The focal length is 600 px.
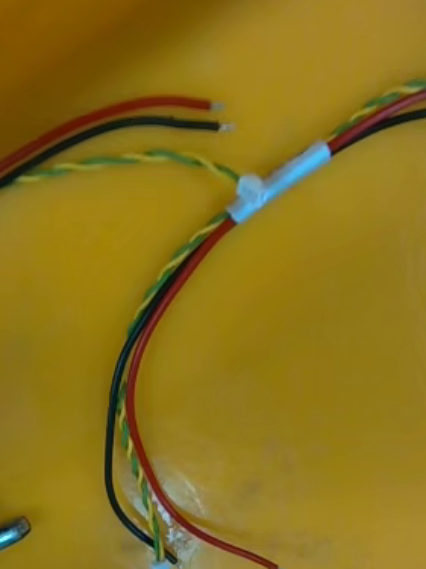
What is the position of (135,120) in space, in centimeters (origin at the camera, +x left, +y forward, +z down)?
(1.6, 12.0, -3.2)

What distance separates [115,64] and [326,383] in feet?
0.28

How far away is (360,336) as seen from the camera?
0.14 meters

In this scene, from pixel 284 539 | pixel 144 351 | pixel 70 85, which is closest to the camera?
pixel 70 85

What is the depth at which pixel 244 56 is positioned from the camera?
119 millimetres

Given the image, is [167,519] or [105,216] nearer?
[105,216]

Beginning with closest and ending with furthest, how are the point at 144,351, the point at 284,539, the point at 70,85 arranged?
the point at 70,85 < the point at 144,351 < the point at 284,539

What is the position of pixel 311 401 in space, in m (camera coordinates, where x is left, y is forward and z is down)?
(-0.024, 0.148, 0.029)

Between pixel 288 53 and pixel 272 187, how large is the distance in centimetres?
2.6

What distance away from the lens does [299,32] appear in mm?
118

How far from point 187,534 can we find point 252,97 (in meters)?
0.11

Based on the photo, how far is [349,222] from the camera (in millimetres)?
133

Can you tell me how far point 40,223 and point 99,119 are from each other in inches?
1.00

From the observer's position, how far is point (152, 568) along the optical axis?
0.528 feet

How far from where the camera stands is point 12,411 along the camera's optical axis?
141 millimetres

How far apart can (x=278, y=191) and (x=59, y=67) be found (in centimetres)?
5.0

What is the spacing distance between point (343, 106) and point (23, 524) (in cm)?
12.6

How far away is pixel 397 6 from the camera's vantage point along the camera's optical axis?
119mm

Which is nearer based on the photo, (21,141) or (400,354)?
(21,141)

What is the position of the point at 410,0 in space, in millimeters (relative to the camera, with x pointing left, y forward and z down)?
(-37, 119, -54)

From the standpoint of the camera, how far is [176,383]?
0.14 meters

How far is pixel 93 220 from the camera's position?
0.416 ft

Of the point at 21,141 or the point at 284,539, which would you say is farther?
the point at 284,539
